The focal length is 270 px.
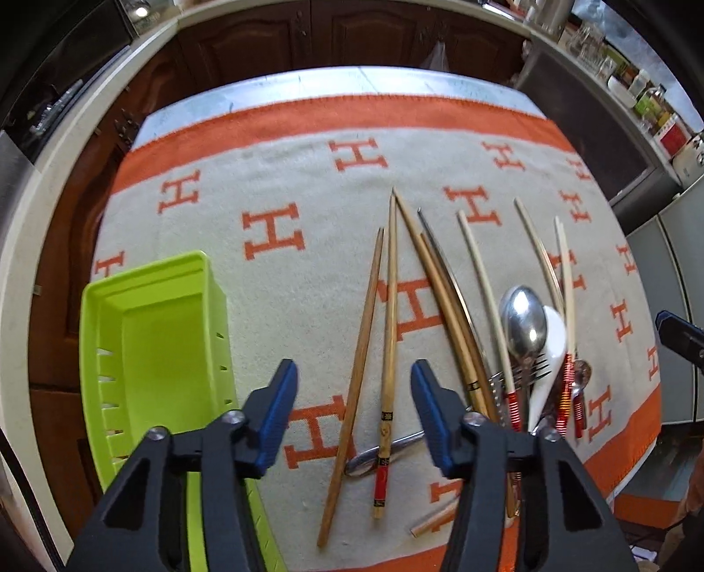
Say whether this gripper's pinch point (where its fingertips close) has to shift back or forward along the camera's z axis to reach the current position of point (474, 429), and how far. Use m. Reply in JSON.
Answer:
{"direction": "back", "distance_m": 0.060}

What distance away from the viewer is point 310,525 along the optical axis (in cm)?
13.6

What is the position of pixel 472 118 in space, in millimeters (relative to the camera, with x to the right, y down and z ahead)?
(154, -228, 261)

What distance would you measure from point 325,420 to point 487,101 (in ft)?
1.477

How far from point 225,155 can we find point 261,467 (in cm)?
26.5

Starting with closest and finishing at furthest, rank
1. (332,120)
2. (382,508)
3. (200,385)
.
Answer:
1. (382,508)
2. (200,385)
3. (332,120)

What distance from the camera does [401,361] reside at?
0.174 metres

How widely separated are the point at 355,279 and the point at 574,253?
0.239m

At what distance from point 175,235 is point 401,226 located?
190 mm

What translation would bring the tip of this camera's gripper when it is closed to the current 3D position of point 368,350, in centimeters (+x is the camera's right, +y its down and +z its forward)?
(1.2, 0.0, 4.4)

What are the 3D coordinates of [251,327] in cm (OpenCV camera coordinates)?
(-6.7, 2.0, 17.5)

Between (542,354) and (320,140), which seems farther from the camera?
(320,140)

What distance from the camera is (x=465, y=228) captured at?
20.3cm

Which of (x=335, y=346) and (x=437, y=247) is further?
(x=437, y=247)

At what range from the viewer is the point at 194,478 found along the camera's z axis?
0.451ft

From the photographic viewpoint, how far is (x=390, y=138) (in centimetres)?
23.4

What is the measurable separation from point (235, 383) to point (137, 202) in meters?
0.216

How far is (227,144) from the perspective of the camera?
225 mm

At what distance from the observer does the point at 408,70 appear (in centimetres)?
30.1

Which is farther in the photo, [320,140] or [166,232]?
[320,140]

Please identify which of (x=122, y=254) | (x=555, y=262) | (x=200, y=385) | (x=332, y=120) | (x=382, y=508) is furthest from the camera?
(x=332, y=120)

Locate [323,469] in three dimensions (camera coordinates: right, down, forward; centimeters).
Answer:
(-1.8, 11.1, 15.0)

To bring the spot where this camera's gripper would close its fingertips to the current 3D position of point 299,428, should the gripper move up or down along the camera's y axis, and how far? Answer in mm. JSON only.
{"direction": "down", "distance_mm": 49}

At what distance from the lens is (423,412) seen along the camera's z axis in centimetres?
9.4

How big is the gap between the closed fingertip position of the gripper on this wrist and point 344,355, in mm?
43

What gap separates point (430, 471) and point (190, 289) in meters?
0.209

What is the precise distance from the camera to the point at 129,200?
203 millimetres
